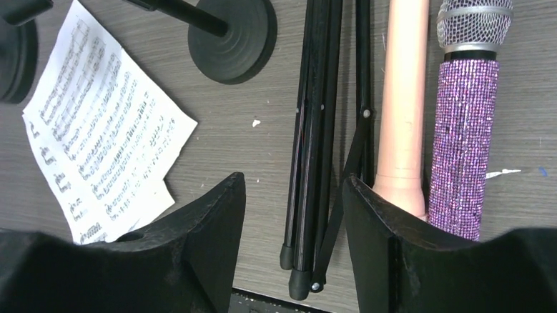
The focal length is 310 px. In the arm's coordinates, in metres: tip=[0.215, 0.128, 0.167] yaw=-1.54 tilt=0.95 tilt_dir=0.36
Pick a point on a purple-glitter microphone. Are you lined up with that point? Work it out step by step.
Purple-glitter microphone: at (474, 16)
Where the gripper would land, going straight down: (356, 166)
Gap right in the picture ~ 0.088 m
Gap up in the picture ~ 0.105 m
Picture right, in the arm's axes = (cos(yaw), sin(yaw)) = (cos(-1.54), sin(-1.54)) = (0.031, -1.000)
Picture up, in the arm's axes = (-sin(yaw), cos(yaw)) = (1.000, 0.031)
Move = gap right * picture right + gap up * picture up = 0.088 * (0.031, -1.000) + 0.105 * (1.000, 0.031) = (0.108, -0.085) m
New position = tip + move = (0.215, 0.128) + (0.108, -0.085) = (0.323, 0.043) m
Distance to move = sqrt(0.108**2 + (-0.085)**2) = 0.137 m
Lined up (within 0.02 m)? 0.137 >= 0.02, so no
